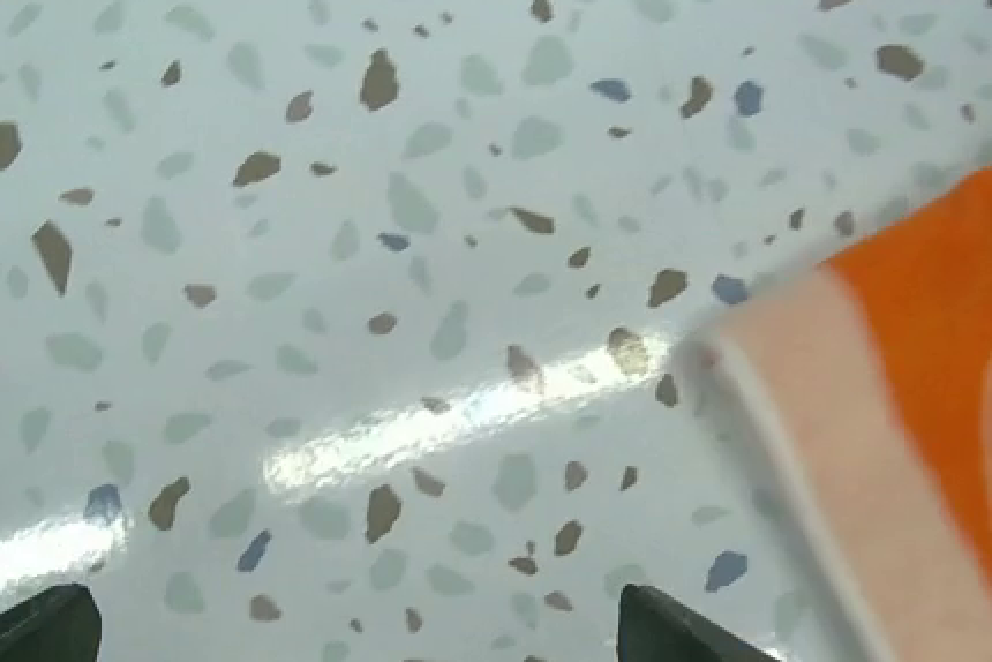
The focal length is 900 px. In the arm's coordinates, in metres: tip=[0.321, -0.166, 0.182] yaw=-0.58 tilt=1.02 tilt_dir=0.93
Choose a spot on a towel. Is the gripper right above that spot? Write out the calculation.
Towel: at (928, 384)
Where the gripper would land: (325, 609)
Gap right in the image ≈ 0.216 m
Gap up in the image ≈ 0.081 m
Image right, in the arm's axes = (cos(yaw), sin(yaw)) = (cos(-0.58), sin(-0.58)) = (0.836, -0.548)
Image up, in the arm's axes = (-sin(yaw), cos(yaw)) = (0.548, 0.836)
Move = gap right × image right + gap up × image up = 0.216 × (0.836, -0.548) + 0.081 × (0.548, 0.836) = (0.225, -0.051) m
Target = tip + move = (0.321, -0.166) + (0.225, -0.051) = (0.546, -0.217) m
Distance to move = √(0.225² + (-0.051)²) = 0.231 m
Lined up (within 0.02 m)? 0.231 ≥ 0.02, so no
